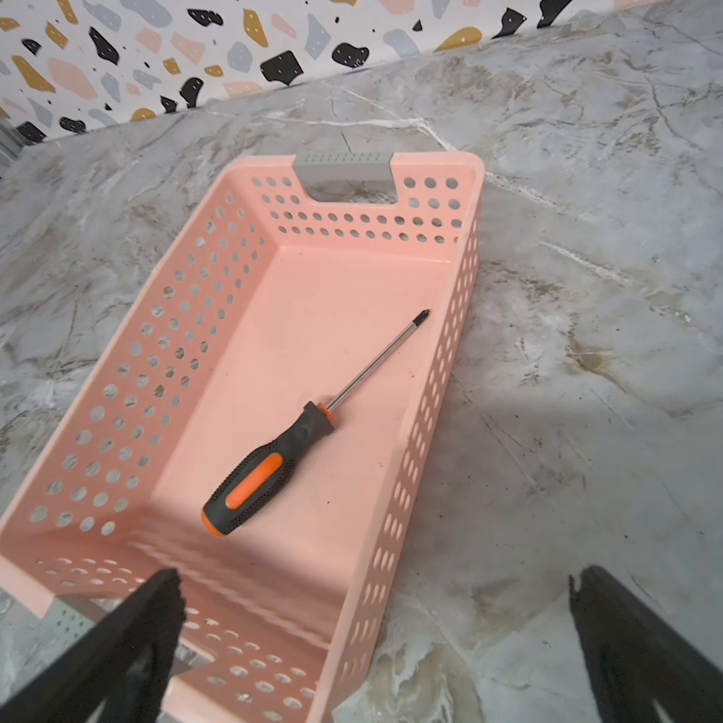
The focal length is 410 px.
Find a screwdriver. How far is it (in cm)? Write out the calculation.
Position in the image: (262, 473)
Edge pixels: (208, 528), (426, 310)
Size in the image = sqrt((426 - 208)^2 + (528 - 310)^2) = 308 px
Physical size ≈ 19.5 cm
Distance from the camera = focal length * physical size / size in the image = 410 * 19.5 / 308 = 26.0 cm
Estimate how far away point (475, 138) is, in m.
0.38
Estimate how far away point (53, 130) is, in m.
0.68
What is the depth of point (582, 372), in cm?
25.3
